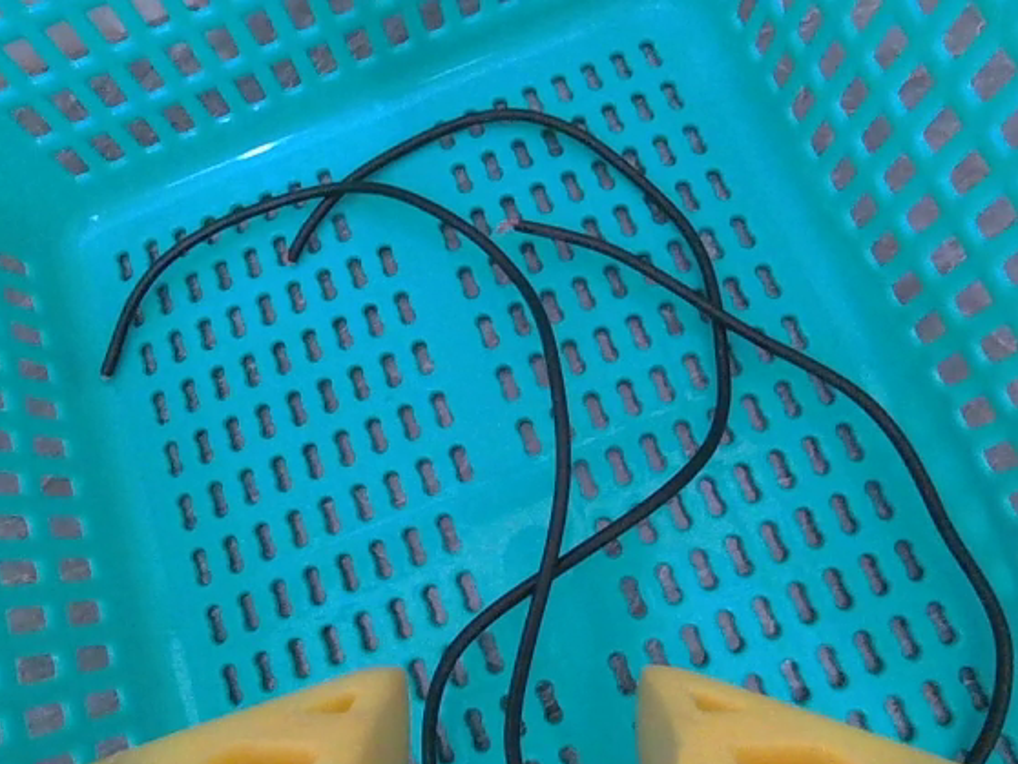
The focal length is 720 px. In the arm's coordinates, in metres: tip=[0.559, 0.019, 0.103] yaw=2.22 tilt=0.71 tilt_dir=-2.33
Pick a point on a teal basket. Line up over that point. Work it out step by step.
Teal basket: at (953, 110)
Where the gripper would land: (568, 660)
Gap right in the image ≈ 0.079 m
Gap up in the image ≈ 0.104 m
Image right, in the arm's axes = (cos(yaw), sin(yaw)) = (cos(2.22), sin(2.22)) = (-0.605, 0.797)
Image up, in the arm's axes = (-sin(yaw), cos(yaw)) = (-0.797, -0.605)
Move = gap right × image right + gap up × image up = 0.079 × (-0.605, 0.797) + 0.104 × (-0.797, -0.605) = (-0.131, 0.000) m
Target = tip + move = (0.559, 0.019) + (-0.131, 0.000) = (0.428, 0.019) m
Length of the move = √((-0.131)² + 0.000²) = 0.131 m
Lined up to begin with (within 0.02 m)? 0.131 ≥ 0.02, so no
